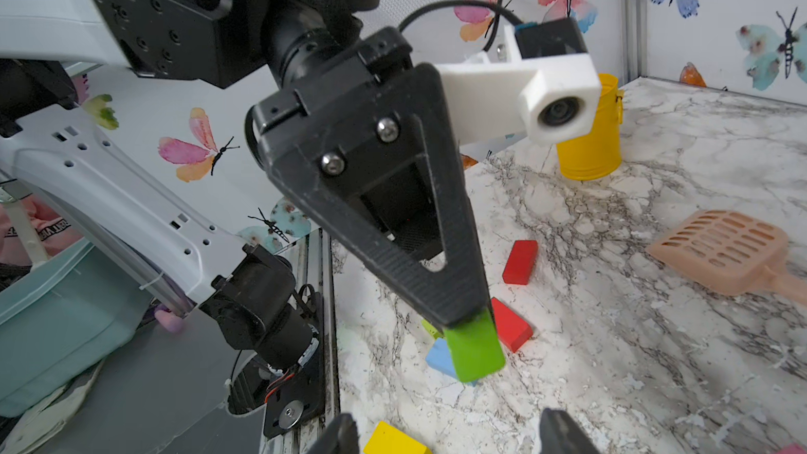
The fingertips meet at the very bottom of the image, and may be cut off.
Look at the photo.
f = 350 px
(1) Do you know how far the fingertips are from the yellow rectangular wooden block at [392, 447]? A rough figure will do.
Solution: That's about 10 in.
